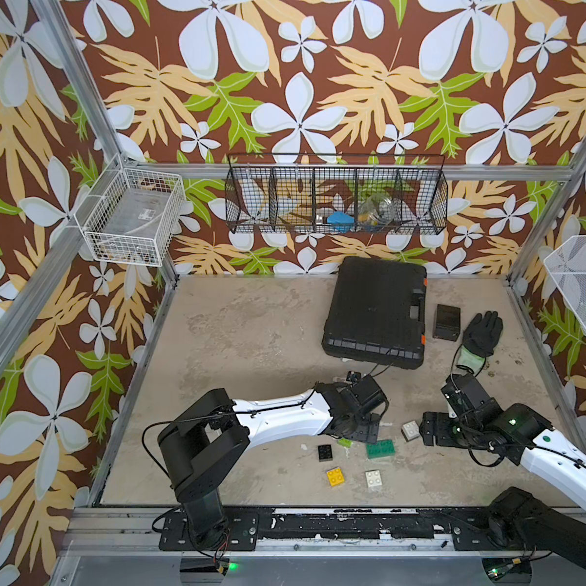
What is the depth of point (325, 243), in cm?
116.4
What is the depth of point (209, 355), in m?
1.035
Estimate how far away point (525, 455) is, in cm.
52.9
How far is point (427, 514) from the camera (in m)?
0.781
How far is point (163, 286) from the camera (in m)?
1.233
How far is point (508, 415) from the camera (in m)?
0.568
